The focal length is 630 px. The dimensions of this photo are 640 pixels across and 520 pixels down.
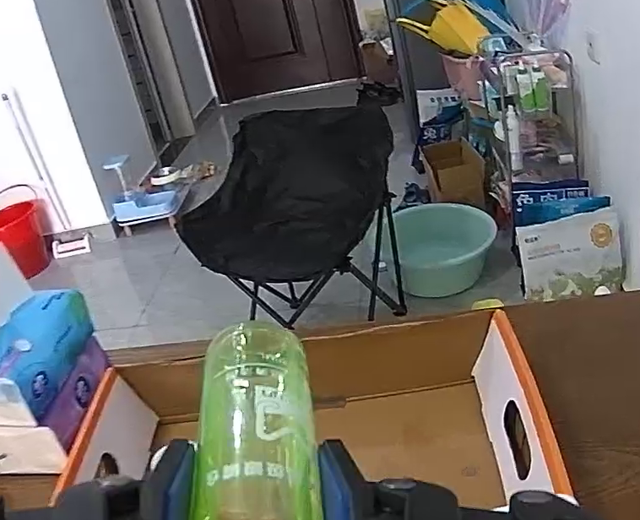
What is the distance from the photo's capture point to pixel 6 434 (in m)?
0.48

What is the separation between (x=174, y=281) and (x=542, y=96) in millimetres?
1515

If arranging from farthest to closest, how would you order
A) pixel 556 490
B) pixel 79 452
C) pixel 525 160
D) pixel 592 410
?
pixel 525 160 → pixel 592 410 → pixel 79 452 → pixel 556 490

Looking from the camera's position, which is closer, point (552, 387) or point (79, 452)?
point (79, 452)

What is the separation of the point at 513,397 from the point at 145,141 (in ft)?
10.84

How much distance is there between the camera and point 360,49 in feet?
13.94

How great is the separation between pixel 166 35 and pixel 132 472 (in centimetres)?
384.3

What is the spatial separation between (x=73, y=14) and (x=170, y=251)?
1.29 meters

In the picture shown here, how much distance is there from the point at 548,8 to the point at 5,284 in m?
2.01

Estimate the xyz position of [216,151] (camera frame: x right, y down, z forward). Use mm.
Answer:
(-608, -651, 3685)

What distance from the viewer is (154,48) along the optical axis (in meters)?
3.77

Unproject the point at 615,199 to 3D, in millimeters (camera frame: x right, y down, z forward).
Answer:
(844, -182, 1652)

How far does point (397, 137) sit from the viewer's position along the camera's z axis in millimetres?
3245

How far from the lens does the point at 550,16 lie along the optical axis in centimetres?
196.4

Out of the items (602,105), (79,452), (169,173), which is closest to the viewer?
(79,452)

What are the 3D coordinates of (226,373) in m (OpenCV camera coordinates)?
(-0.021, 0.026, 0.143)

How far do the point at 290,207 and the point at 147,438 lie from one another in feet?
4.22

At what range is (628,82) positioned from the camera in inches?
54.92

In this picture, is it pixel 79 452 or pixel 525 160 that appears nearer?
pixel 79 452

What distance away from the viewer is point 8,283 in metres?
0.52

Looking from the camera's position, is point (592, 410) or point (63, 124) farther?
point (63, 124)

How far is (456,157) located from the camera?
2374 millimetres

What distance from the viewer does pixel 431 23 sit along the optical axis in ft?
8.75
